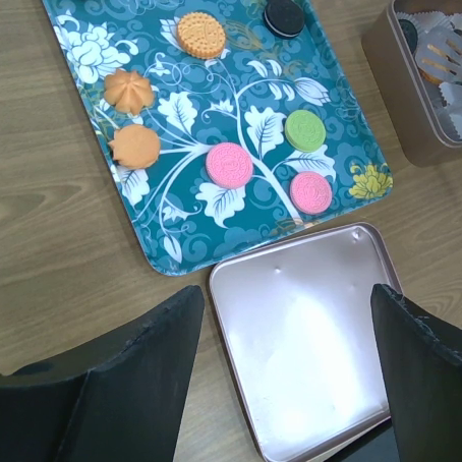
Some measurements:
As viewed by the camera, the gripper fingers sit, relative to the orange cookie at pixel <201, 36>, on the right.
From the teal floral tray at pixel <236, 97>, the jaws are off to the right as seen in the photo.
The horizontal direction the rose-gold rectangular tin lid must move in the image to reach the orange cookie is left.
